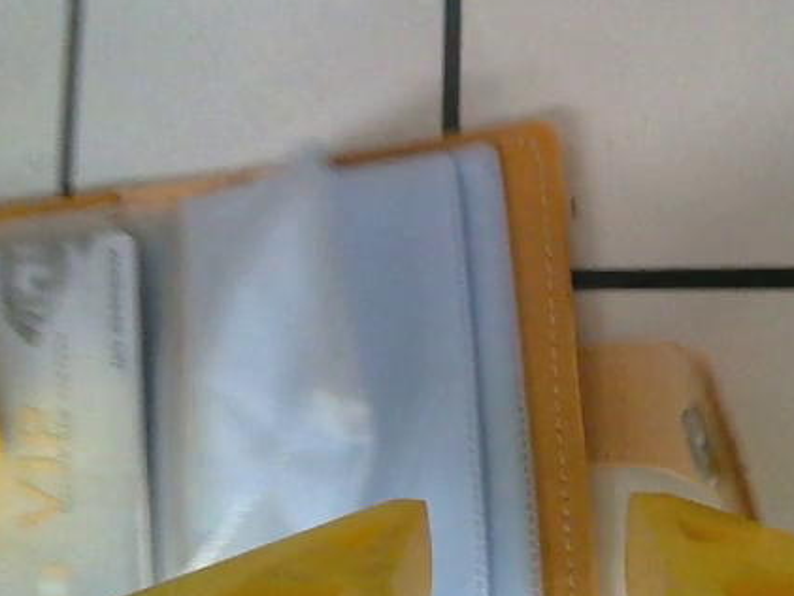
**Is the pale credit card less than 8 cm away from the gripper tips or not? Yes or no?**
no

